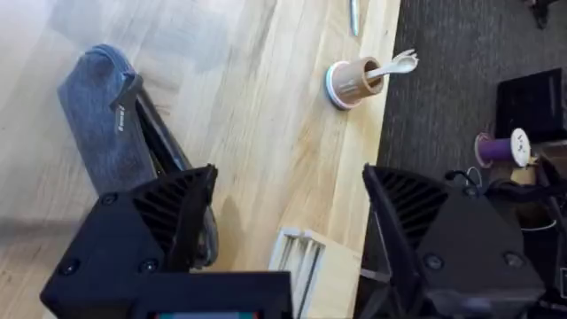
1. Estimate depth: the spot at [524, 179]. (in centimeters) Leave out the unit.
230.5
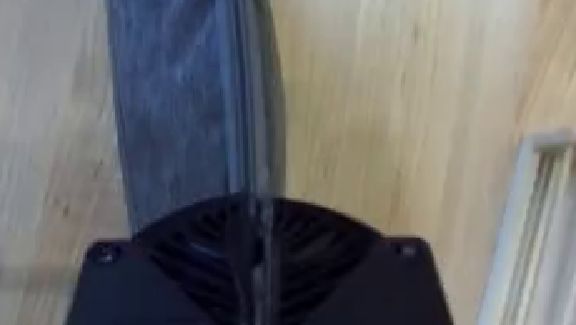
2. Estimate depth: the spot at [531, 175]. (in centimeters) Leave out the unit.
39.3
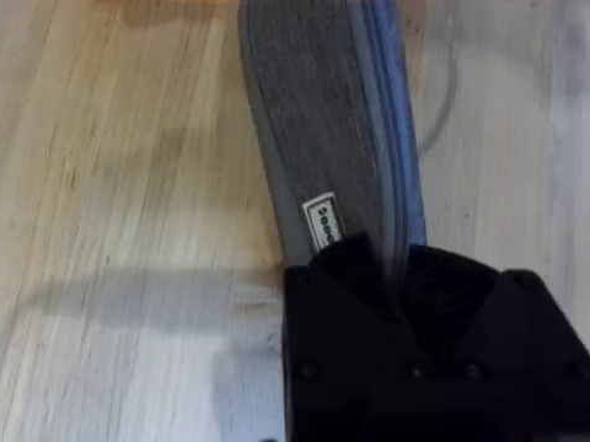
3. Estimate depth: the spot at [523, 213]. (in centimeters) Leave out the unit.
28.6
